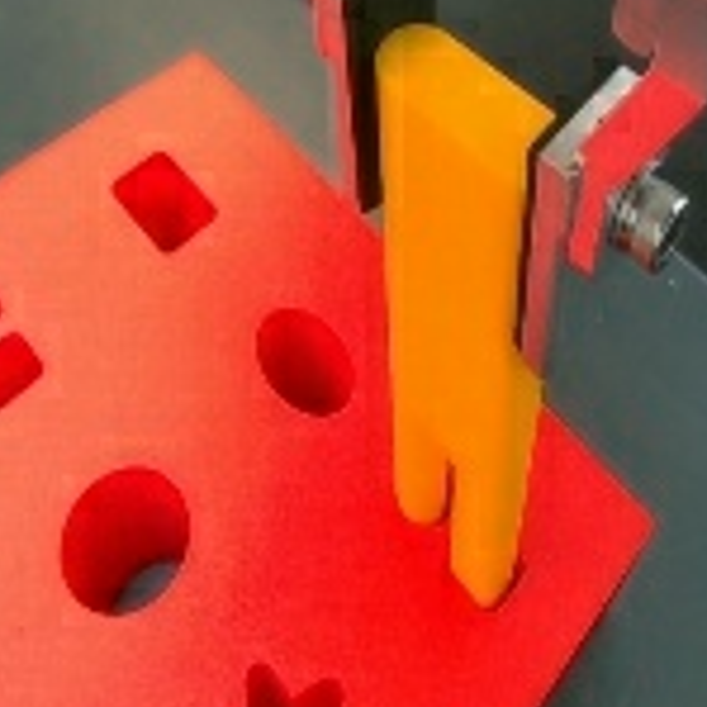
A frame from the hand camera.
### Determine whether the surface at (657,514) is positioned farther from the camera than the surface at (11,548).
yep

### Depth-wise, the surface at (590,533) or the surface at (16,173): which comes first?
surface at (590,533)

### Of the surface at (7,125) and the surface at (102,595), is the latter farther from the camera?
nope

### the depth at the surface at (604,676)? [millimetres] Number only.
251

